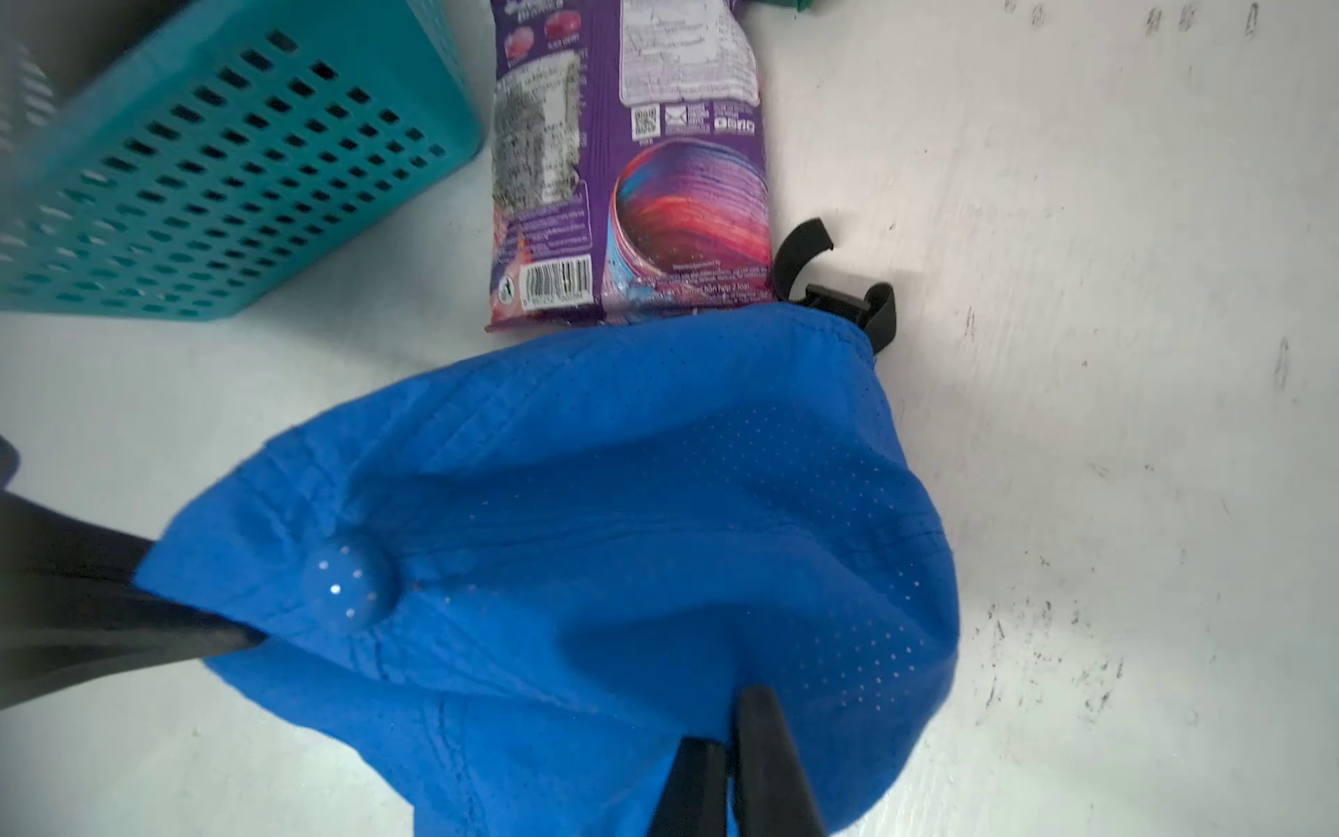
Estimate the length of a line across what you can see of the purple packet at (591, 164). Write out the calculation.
Actual size ≈ 12.0 cm
Edge pixels: (494, 164), (764, 164)
Apparent size = 764 − 494 = 270 px
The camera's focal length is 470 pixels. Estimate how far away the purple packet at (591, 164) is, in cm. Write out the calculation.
Distance from the camera = focal length × actual size / apparent size = 470 × 12.0 / 270 = 20.9 cm
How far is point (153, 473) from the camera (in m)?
0.270
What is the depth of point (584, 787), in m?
0.066
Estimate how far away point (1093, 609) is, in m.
0.167
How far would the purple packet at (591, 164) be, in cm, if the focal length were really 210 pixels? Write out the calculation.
Distance from the camera = focal length × actual size / apparent size = 210 × 12.0 / 270 = 9.3 cm
